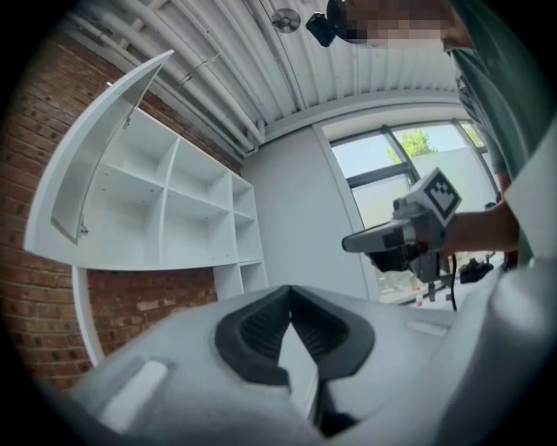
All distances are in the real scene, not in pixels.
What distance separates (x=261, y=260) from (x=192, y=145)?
904 mm

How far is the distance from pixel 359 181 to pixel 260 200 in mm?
1240

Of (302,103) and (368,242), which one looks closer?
(368,242)

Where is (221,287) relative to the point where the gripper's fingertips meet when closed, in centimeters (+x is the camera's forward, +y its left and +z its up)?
(63.1, 41.3, -38.3)

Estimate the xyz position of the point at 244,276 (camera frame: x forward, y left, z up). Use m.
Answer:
(1.007, 0.334, -0.467)

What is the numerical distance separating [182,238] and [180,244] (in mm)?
40

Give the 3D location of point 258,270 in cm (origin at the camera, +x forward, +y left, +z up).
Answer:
(97.7, 20.1, -39.5)

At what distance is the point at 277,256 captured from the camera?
1.292m

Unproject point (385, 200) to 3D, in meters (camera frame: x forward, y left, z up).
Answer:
(1.425, -1.276, 0.245)

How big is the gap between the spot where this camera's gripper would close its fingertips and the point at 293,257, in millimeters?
1175

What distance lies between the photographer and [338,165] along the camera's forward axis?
1.299 meters

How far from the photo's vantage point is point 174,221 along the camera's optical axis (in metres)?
0.644

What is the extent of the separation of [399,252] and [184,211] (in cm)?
91.2

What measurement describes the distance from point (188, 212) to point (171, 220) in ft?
0.372

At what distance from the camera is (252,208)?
3.664 ft

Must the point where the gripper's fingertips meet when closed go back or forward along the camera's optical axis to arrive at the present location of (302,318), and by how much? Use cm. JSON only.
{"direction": "back", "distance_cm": 2.1}

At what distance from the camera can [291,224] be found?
131.6cm

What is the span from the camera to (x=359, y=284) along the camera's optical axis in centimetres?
101.4

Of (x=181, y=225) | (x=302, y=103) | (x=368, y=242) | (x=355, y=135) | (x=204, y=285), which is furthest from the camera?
(x=355, y=135)

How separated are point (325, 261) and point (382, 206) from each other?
105.1 centimetres

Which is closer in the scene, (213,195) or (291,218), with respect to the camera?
(213,195)

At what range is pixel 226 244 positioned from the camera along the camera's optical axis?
29.95 inches

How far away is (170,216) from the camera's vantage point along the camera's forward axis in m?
0.623

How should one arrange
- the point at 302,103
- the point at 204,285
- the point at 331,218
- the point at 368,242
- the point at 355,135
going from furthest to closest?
the point at 355,135 → the point at 302,103 → the point at 331,218 → the point at 204,285 → the point at 368,242

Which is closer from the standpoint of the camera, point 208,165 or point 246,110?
point 208,165

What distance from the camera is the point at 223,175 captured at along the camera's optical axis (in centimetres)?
90.2

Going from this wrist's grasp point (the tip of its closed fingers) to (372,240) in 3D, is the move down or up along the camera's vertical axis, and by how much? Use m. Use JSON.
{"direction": "up", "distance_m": 0.025}
